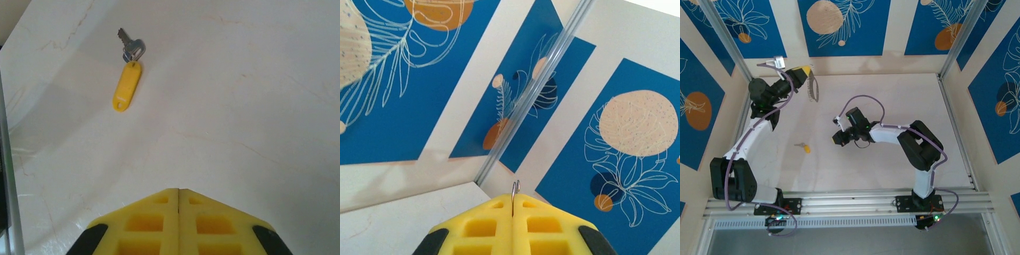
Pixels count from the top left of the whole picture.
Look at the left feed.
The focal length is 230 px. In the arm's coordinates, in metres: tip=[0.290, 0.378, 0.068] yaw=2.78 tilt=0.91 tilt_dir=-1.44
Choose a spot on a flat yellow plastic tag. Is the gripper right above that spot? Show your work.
Flat yellow plastic tag: at (126, 87)
Going straight down, the gripper lands at: (228, 196)
Gap right in the image ≈ -0.087 m
Gap up in the image ≈ 0.092 m
Image right, in the arm's axes = (cos(yaw), sin(yaw)) = (cos(2.78), sin(2.78)) = (-0.935, 0.354)
Image up, in the arm's axes = (-sin(yaw), cos(yaw)) = (-0.354, -0.935)
Move = gap right * image right + gap up * image up = -0.087 * (-0.935, 0.354) + 0.092 * (-0.354, -0.935) = (0.049, -0.117) m
Goal = tip + move = (0.290, 0.378) + (0.049, -0.117) = (0.339, 0.261) m
Distance to move = sqrt(0.049^2 + (-0.117)^2) = 0.127 m
Lined up (within 0.02 m)? 0.127 >= 0.02, so no
